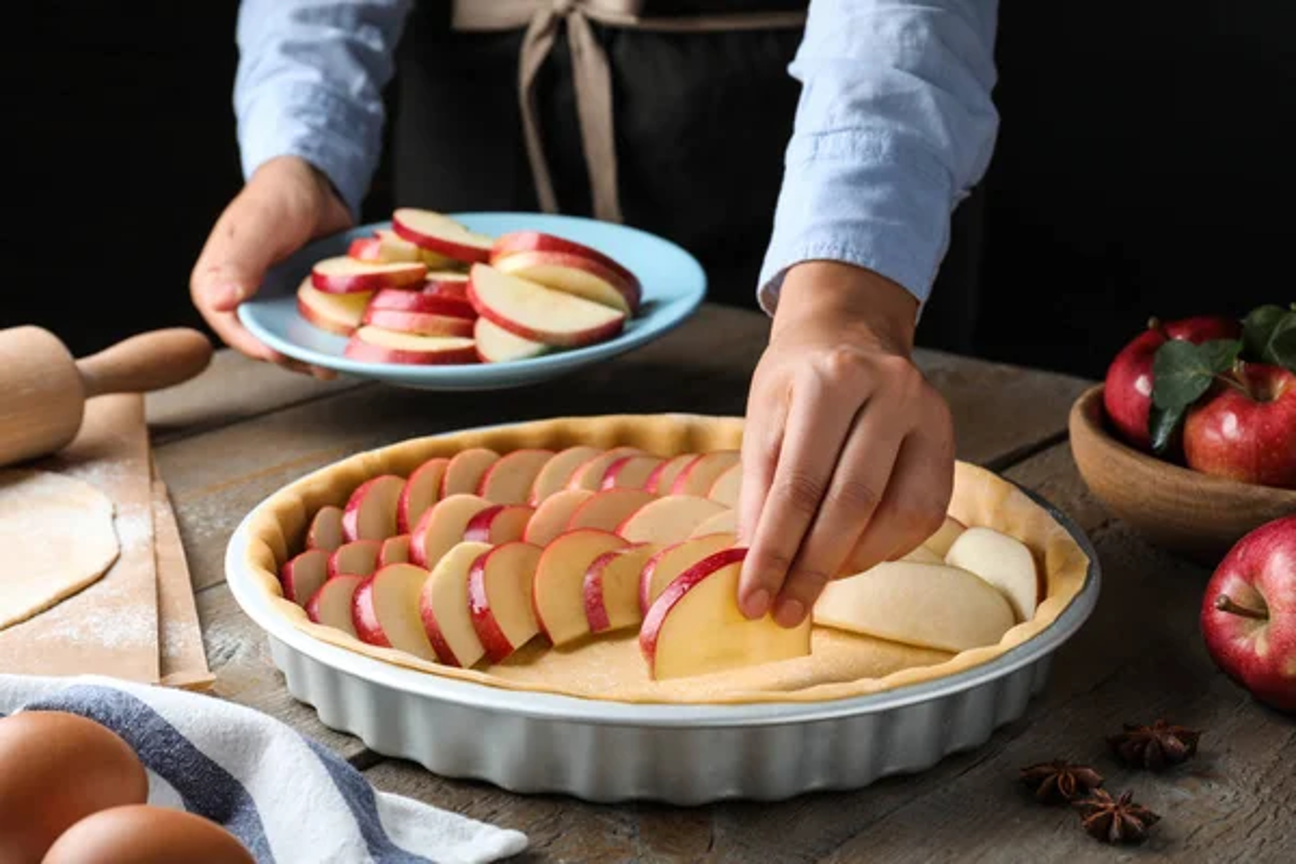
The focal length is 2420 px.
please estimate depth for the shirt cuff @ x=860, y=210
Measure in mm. 880 mm
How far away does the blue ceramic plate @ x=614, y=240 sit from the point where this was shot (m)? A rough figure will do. 1.23 m
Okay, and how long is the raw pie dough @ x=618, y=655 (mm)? 282 mm
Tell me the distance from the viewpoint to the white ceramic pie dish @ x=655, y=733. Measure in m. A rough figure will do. 0.74 m
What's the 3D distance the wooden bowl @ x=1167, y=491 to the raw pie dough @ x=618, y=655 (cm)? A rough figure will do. 22 cm
